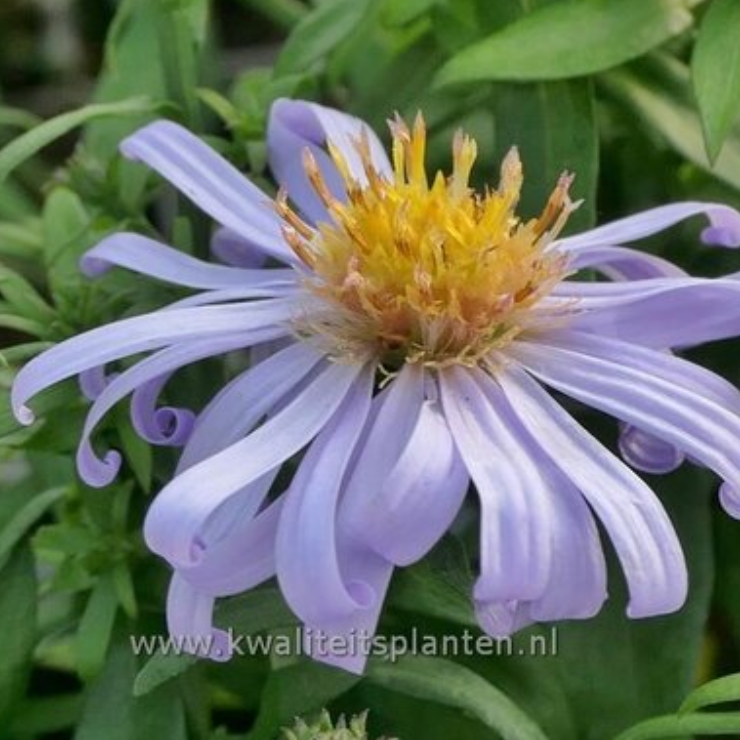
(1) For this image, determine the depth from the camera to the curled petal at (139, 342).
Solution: 11.3 centimetres
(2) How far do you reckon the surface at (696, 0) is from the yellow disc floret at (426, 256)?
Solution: 3.0 centimetres
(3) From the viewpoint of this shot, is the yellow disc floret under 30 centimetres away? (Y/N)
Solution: Y
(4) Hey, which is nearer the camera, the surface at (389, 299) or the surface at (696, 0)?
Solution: the surface at (389, 299)
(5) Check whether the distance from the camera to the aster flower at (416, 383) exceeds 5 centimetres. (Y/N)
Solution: Y
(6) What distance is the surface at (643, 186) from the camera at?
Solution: 14.7 centimetres
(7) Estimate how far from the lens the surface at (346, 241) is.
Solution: 11.8 centimetres
